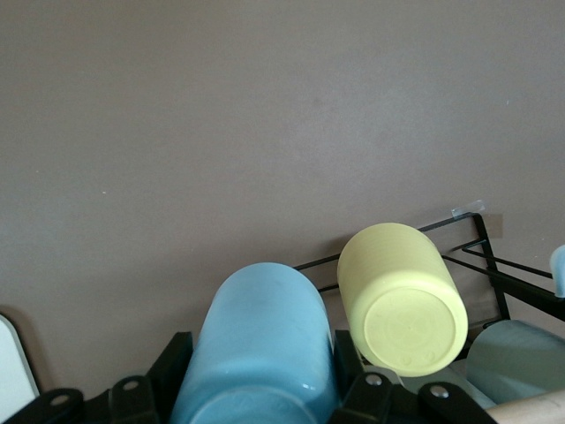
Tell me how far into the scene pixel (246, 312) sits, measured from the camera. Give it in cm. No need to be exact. approx. 14 centimeters
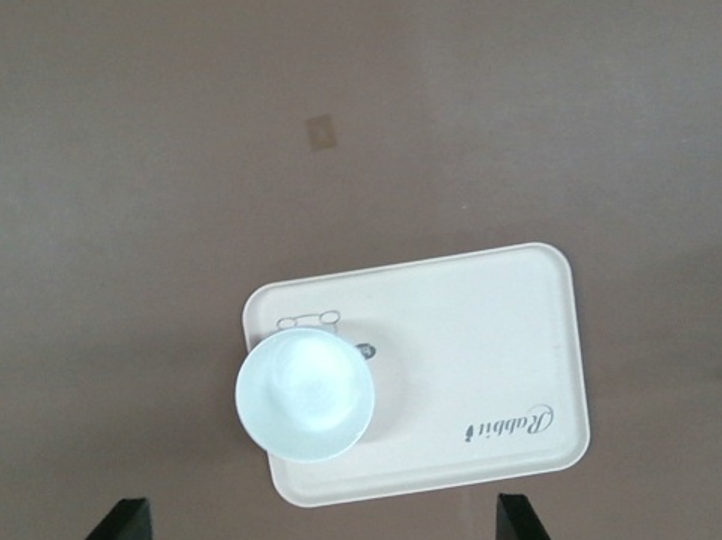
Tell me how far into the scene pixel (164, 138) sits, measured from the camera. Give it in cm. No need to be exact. approx. 54 centimeters
